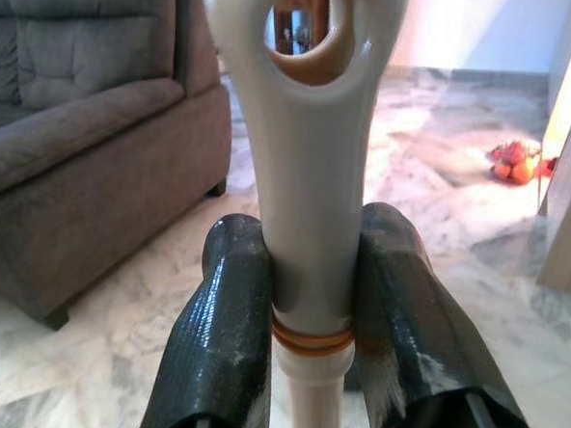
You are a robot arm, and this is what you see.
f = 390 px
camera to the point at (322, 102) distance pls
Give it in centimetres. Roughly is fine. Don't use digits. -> Six centimetres
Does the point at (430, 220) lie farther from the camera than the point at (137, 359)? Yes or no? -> Yes
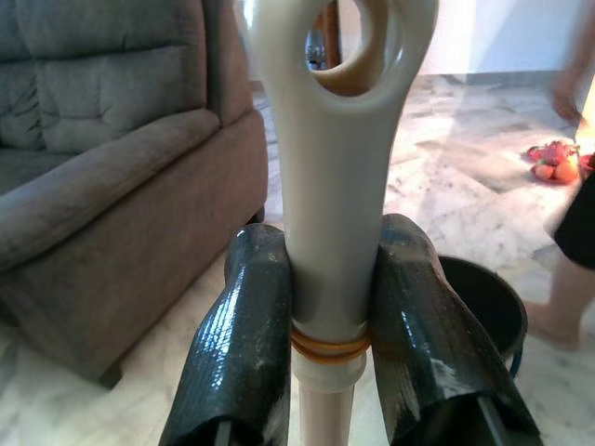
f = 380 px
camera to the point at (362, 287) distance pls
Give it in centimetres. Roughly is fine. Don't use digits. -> Eight centimetres
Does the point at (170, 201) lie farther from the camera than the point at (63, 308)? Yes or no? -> Yes
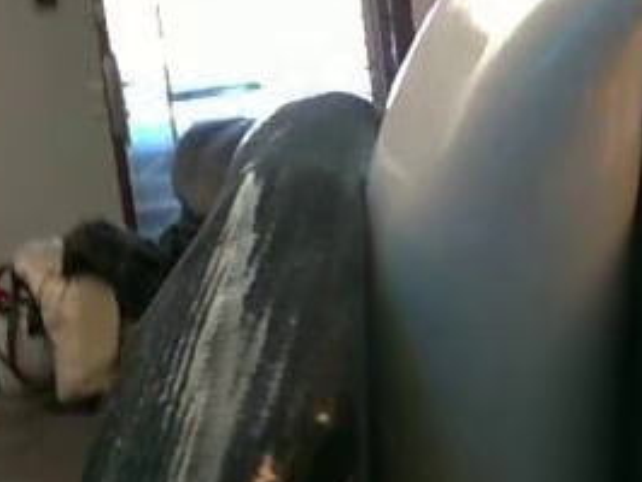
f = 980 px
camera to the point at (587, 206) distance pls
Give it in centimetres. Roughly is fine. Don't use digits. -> Six centimetres
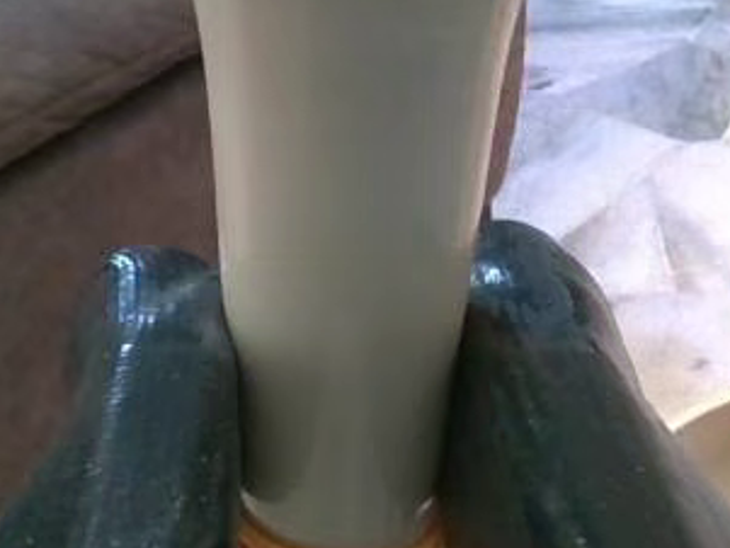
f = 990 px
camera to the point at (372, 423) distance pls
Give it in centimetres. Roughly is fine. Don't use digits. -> Eight centimetres
